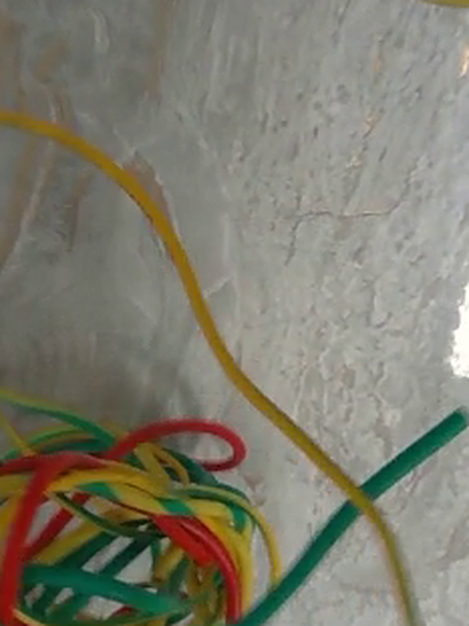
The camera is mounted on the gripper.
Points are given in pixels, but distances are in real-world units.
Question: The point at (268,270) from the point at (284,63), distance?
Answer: 4.3 cm

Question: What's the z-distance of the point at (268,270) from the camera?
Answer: 17.5 cm

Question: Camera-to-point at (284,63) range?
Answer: 15.6 cm

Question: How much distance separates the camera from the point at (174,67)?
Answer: 15.4 cm

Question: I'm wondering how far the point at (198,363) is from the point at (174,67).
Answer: 6.7 cm

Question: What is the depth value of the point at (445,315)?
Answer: 18.4 cm

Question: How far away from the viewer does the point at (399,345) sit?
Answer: 18.7 cm

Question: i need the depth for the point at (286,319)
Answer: 18.1 cm

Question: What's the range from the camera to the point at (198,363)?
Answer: 18.4 cm

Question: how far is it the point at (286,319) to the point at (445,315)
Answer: 3.6 cm

